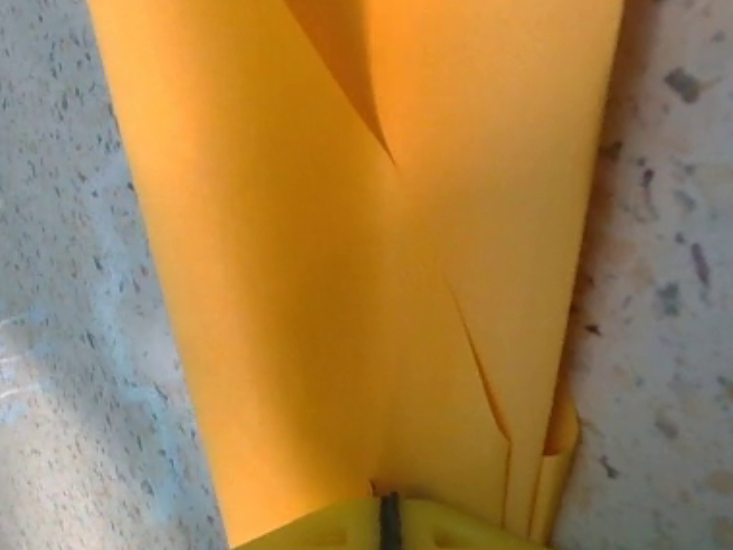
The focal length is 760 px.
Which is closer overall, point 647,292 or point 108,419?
point 647,292

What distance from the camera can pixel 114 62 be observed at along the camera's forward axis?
100 millimetres

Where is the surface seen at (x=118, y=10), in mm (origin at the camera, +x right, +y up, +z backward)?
(-31, 33, -93)

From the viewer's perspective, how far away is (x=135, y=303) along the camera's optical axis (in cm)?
15.6

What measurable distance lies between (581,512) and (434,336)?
22mm

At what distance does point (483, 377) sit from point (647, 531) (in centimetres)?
2.0

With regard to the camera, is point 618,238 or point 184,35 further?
point 184,35

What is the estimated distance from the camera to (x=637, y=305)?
0.062 metres

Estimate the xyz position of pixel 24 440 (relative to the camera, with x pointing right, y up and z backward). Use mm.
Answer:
(-129, -62, -287)

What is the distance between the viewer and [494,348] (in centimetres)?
7.2

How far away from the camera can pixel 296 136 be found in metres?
0.085

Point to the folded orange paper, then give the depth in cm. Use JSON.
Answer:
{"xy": [344, 134], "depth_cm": 8.1}

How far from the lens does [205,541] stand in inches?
6.20

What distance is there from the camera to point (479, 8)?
63 millimetres

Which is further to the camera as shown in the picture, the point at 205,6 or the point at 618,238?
the point at 205,6

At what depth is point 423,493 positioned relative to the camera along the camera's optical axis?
0.085 metres

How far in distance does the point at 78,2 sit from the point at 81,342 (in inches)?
3.43

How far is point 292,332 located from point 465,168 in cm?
3.5
